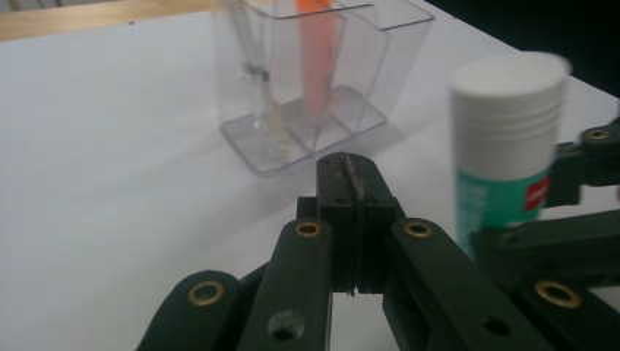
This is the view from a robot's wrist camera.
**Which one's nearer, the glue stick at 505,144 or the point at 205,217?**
Between the glue stick at 505,144 and the point at 205,217, the one more in the foreground is the glue stick at 505,144.

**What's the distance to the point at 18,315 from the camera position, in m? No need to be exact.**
The point at 18,315 has a depth from the camera of 0.13 m.

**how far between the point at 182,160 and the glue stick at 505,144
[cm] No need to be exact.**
Straight-line distance, the point at 182,160 to the glue stick at 505,144: 18 cm.

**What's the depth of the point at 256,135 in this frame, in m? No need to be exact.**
From the viewpoint of this photo, the point at 256,135 is 0.20 m away.

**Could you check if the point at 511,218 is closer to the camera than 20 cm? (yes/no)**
Yes

